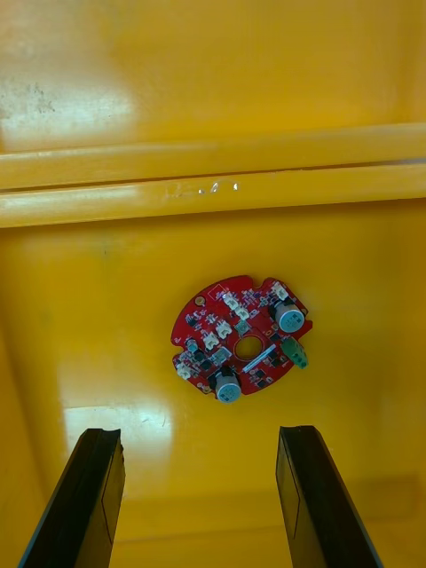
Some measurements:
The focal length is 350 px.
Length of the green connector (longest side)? 2.2 centimetres
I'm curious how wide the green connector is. 1.1 centimetres
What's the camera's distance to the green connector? 23.1 centimetres
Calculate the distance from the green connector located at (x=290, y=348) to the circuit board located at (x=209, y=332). 5.6 centimetres
